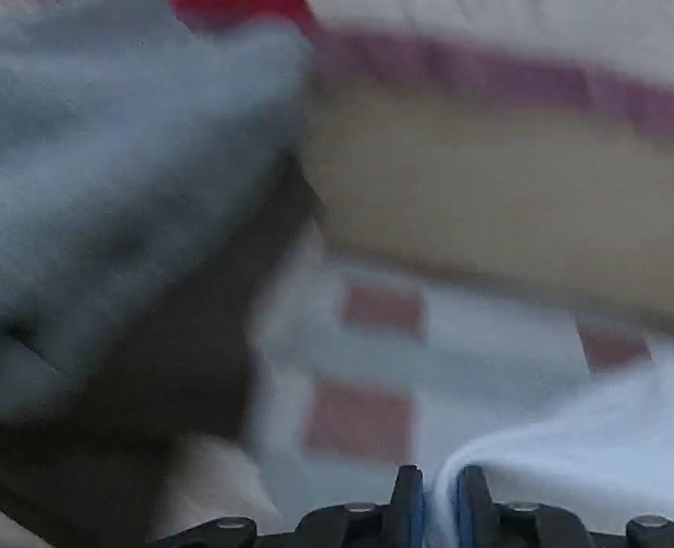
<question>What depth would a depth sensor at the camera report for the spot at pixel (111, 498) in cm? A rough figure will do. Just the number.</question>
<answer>17</answer>
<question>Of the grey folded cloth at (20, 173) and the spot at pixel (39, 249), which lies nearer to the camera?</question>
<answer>spot at pixel (39, 249)</answer>
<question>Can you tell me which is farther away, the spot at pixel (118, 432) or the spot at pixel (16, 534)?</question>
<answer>spot at pixel (16, 534)</answer>
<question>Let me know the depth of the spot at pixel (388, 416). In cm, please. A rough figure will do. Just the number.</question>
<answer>37</answer>
